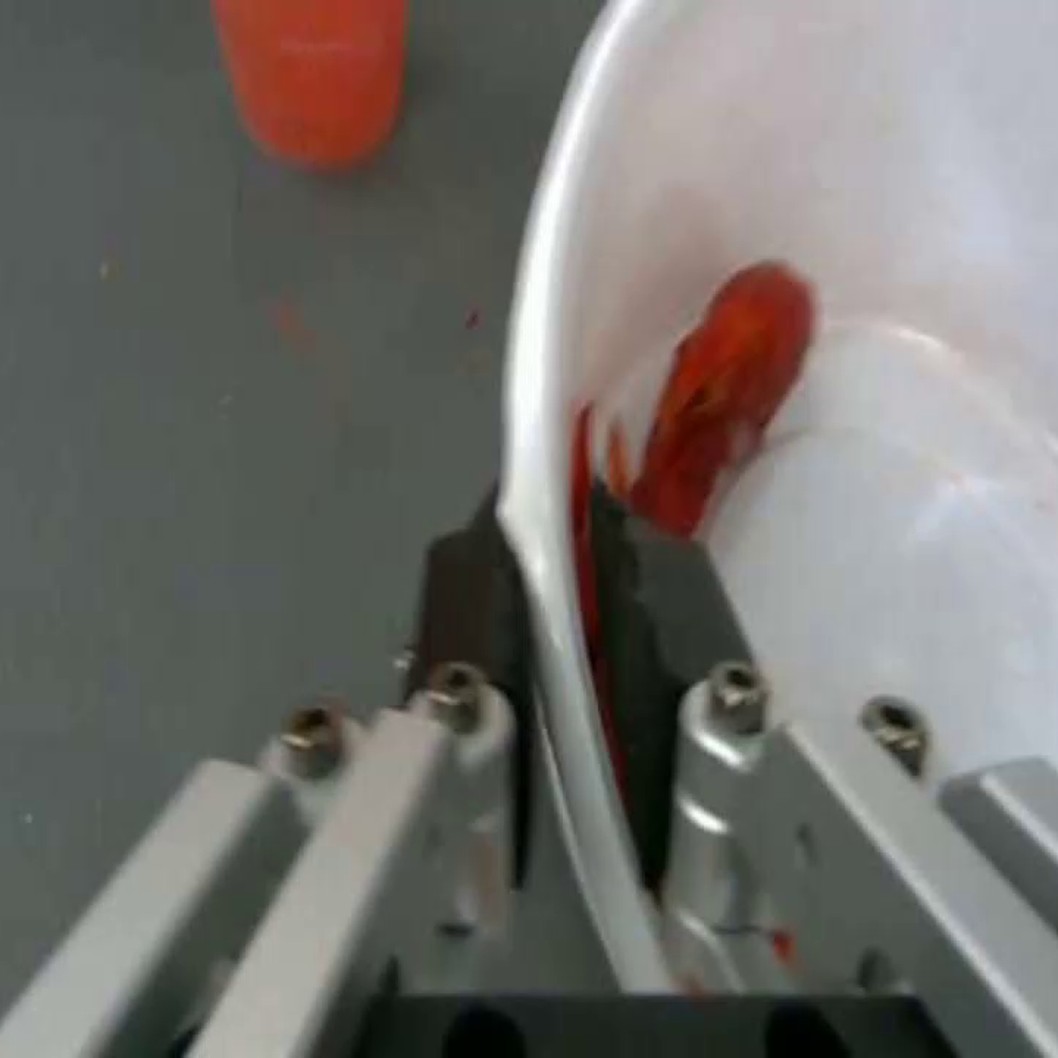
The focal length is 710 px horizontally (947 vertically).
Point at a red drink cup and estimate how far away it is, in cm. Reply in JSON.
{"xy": [310, 59], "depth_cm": 20.2}
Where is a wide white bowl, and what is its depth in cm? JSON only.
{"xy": [905, 443], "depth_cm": 18.7}
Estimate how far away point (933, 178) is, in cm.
17.1
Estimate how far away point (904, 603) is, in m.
0.179
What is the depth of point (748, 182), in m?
0.166
